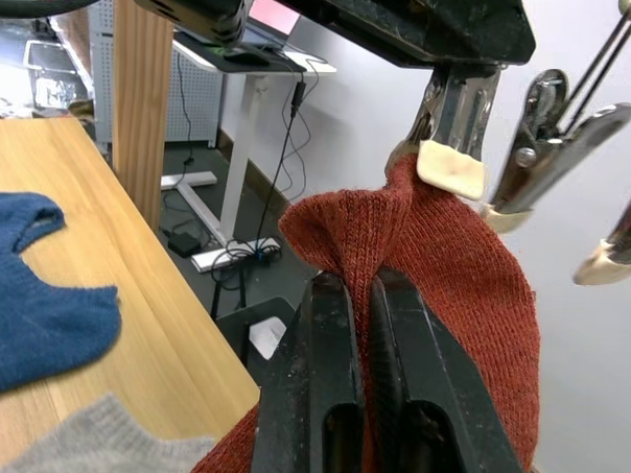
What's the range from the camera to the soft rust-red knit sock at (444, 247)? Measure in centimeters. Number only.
10.9
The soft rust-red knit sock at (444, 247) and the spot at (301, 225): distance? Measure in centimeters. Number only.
3.9
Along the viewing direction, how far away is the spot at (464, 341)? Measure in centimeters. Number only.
10.0
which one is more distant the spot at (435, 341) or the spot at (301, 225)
spot at (301, 225)
